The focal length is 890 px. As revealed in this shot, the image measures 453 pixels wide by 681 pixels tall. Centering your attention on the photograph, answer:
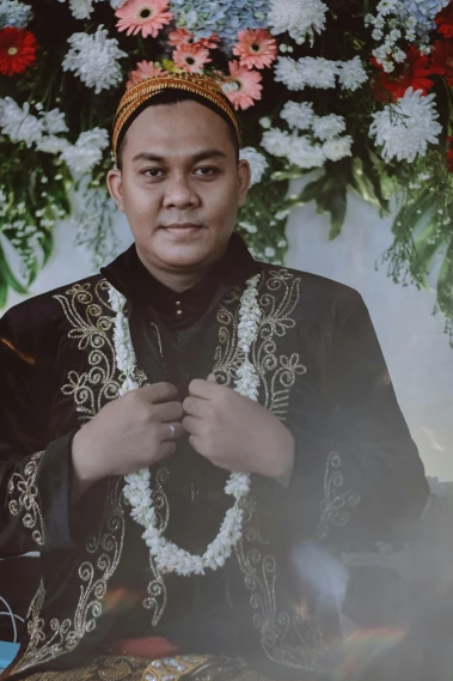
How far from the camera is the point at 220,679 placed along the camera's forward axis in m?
1.28

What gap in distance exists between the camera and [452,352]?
1.73m

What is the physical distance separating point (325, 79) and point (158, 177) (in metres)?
0.53

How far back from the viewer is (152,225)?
145 centimetres

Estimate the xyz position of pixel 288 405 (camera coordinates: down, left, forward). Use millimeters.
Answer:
(105, -101, 1453)

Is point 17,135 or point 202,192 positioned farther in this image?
point 17,135

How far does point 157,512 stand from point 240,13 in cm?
100

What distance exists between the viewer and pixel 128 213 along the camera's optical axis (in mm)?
1476

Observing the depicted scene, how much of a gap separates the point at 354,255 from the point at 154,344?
19.9 inches

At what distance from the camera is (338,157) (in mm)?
1785

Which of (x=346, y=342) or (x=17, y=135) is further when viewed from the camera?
(x=17, y=135)

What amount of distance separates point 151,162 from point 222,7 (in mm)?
501

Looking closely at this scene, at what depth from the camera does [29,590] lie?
1.70m

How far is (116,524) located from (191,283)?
416mm

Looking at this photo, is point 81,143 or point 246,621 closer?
point 246,621

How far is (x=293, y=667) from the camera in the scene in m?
1.34

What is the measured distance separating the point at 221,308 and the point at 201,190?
0.20m

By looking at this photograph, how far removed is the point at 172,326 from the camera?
1.48 m

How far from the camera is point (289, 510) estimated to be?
1.43 m

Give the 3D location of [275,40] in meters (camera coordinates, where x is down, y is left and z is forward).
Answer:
(-0.60, -0.10, 1.78)

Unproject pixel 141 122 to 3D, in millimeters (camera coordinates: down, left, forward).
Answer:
(-356, 139, 1444)
